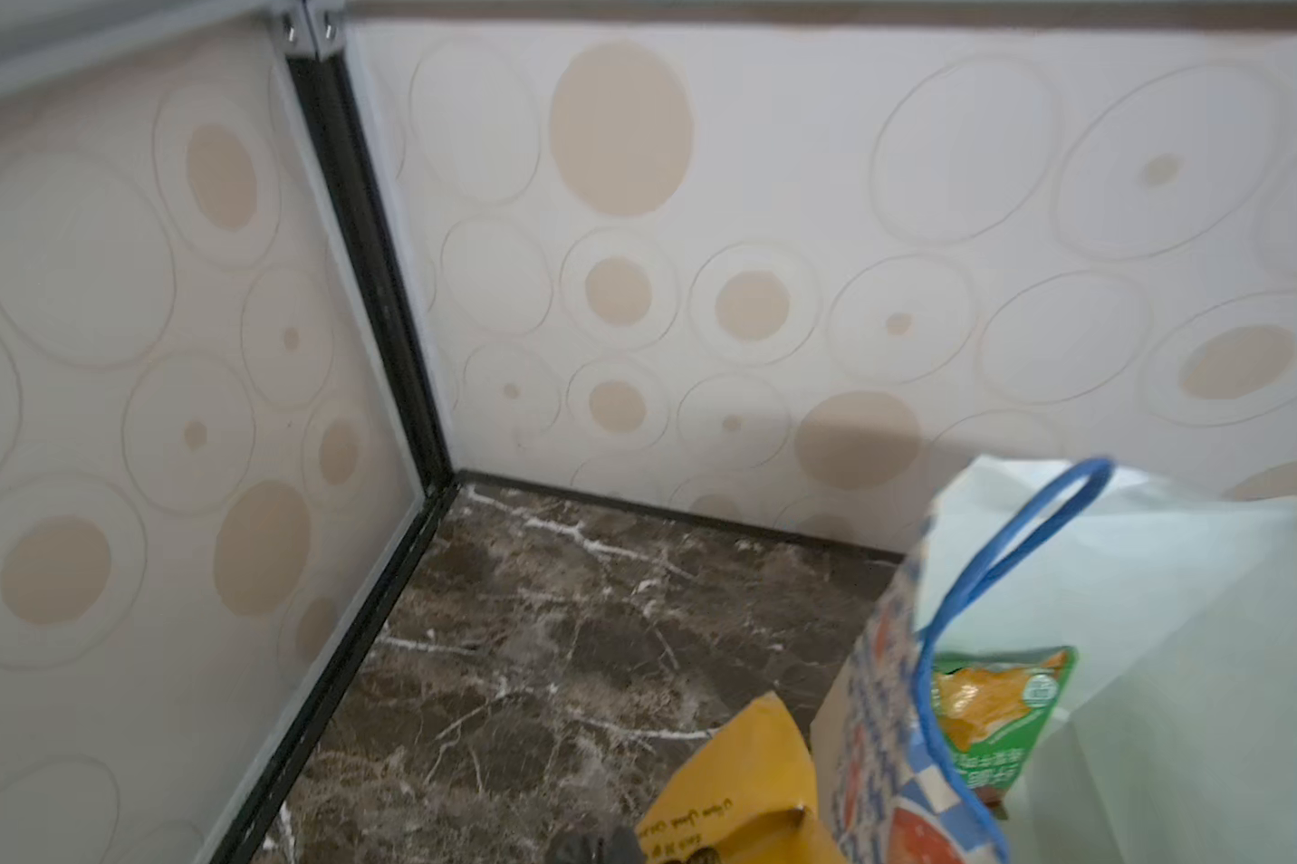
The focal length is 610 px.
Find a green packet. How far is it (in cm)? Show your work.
Pixel: (993, 697)
Opposite edges: (1003, 653), (1010, 785)
Size in pixels = √((1010 − 1003)² + (785 − 653)²) = 132 px
True size ≈ 8.6 cm
Distance = focal length × true size / size in pixels = 610 × 8.6 / 132 = 39.7 cm
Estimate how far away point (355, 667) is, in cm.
55.8
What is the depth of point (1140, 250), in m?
0.395
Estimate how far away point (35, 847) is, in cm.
35.0
